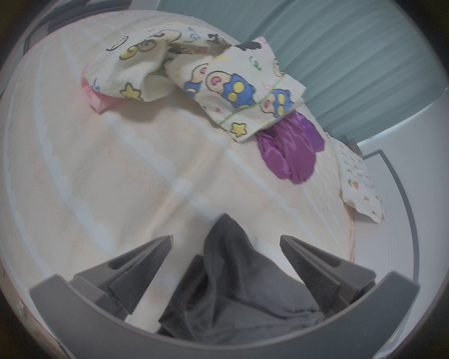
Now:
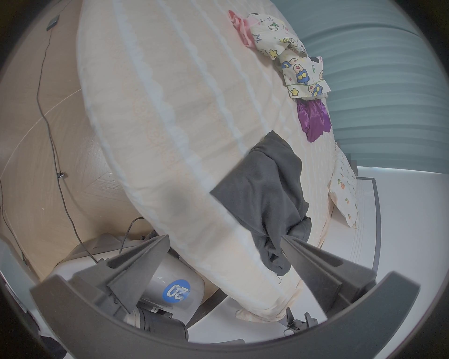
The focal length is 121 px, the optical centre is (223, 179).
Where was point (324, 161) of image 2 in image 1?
[326, 177]
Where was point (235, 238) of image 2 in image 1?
out of view
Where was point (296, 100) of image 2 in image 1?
[252, 138]
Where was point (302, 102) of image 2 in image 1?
[265, 133]
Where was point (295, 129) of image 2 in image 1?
[264, 200]
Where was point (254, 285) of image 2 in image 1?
out of view
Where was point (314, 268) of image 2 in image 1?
on the gripper
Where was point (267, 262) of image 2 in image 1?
out of view
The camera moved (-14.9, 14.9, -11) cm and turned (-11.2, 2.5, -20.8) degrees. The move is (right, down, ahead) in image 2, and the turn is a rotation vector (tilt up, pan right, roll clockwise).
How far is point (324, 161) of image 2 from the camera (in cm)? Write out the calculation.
In image 1: (326, 177)
Lens distortion: too large to triangulate
Depth by eye ≈ 52.1 cm
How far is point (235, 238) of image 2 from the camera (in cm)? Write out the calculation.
In image 1: out of view, so can't triangulate
Depth by eye ≈ 17.3 cm
